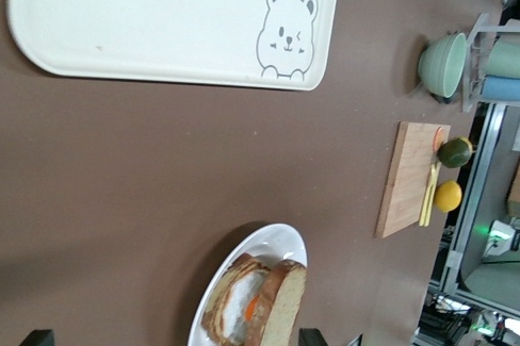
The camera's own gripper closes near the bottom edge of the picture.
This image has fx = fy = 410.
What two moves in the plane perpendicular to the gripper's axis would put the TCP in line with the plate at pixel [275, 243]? Right: 3.8 inches, down: 1.7 inches.
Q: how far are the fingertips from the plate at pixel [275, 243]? 13.9 inches.
